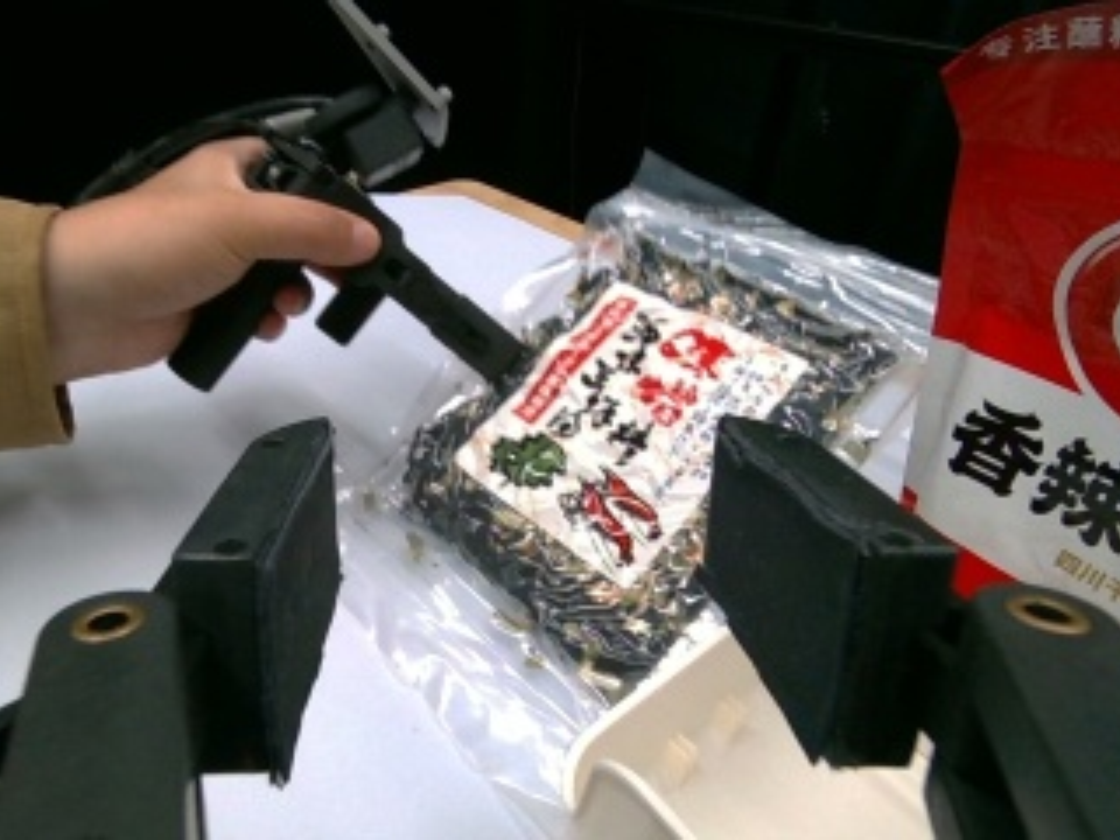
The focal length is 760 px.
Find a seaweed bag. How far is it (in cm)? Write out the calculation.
Position in the image: (722, 316)
Endpoints: (507, 604), (806, 238)
Size in pixels = √((806 - 507)² + (604 - 238)²) = 473 px
Real size ≈ 20.0 cm
Depth = focal length · real size / size in pixels = 760 · 20.0 / 473 = 32.1 cm
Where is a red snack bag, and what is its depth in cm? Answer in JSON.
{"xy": [1055, 477], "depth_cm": 22.3}
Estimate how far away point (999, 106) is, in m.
0.21
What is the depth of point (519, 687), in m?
0.28
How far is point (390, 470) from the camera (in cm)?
36.3
